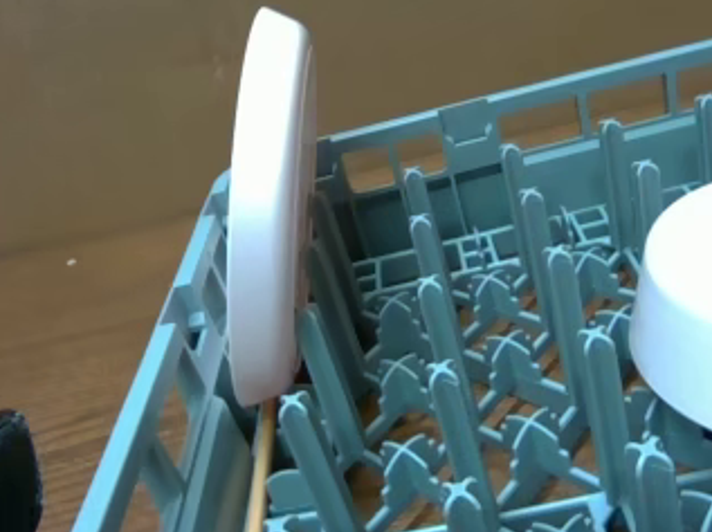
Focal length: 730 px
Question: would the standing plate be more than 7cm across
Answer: no

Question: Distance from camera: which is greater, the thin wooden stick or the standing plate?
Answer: It's the thin wooden stick.

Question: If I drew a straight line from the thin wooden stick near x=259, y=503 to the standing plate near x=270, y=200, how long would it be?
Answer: Just about 13.4cm.

